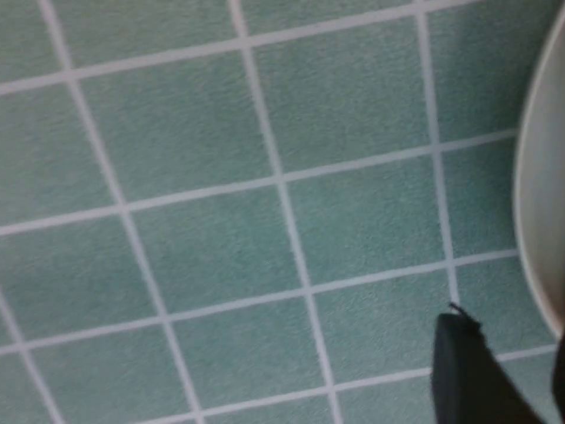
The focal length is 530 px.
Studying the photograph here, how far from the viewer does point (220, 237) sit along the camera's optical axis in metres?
0.18

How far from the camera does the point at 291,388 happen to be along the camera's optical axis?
0.652 ft

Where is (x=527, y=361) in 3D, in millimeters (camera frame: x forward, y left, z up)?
(197, -93, -57)

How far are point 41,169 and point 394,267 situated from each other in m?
0.12

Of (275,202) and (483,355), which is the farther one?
(275,202)

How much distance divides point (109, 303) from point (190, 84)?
0.261ft

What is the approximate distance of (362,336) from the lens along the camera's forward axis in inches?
7.57

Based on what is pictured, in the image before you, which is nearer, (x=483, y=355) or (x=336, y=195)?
(x=483, y=355)

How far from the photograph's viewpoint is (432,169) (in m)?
0.17

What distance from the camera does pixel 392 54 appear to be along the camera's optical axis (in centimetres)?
16.0

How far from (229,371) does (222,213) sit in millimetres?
61

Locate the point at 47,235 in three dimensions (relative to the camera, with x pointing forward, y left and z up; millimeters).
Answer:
(176, 75, -8)

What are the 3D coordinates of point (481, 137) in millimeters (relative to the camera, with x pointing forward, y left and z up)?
(169, -64, 24)

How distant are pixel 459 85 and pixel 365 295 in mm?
77

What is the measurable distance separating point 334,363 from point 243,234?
61 millimetres

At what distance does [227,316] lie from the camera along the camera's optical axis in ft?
0.62

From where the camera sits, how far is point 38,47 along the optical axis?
0.519 ft

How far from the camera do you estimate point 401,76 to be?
16.2 cm

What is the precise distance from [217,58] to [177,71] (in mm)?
13

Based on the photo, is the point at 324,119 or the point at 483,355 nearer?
the point at 483,355

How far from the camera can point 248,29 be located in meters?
0.16
